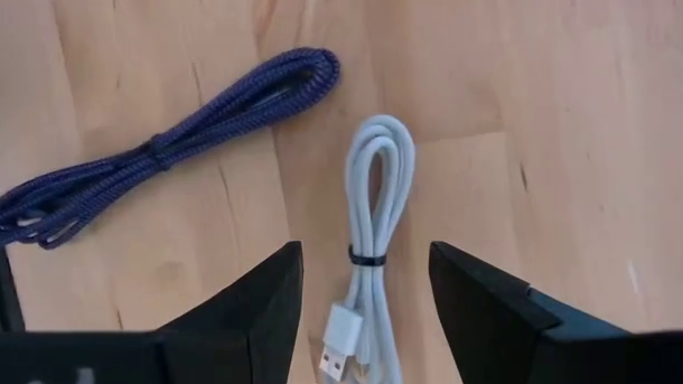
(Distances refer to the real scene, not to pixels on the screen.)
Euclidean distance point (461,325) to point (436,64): 10.1 cm
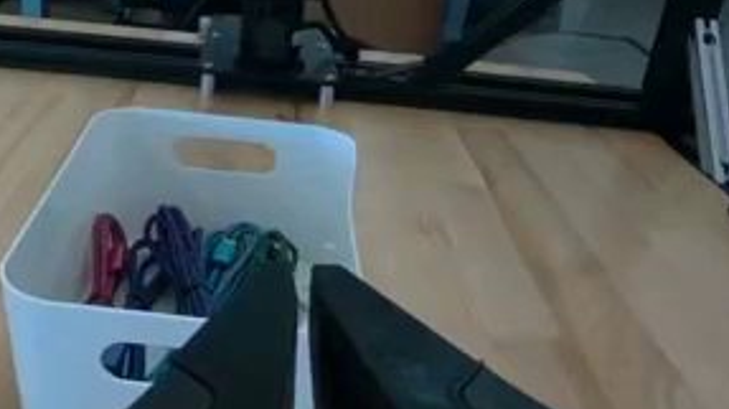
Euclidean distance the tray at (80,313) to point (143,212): 19.0 cm
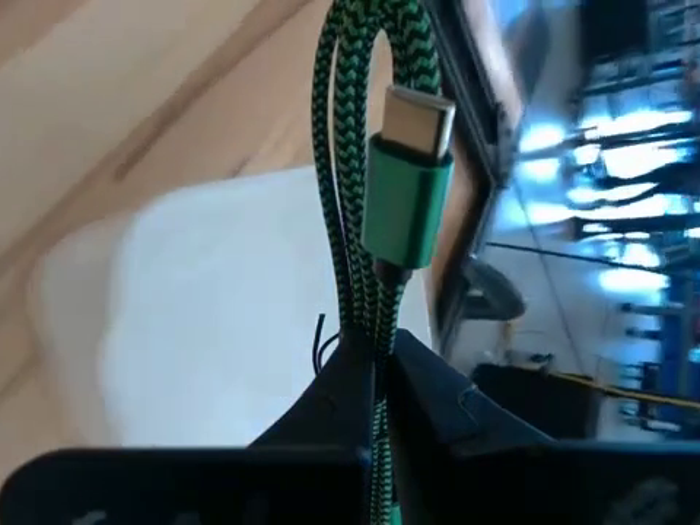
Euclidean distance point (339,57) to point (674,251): 423.5 cm
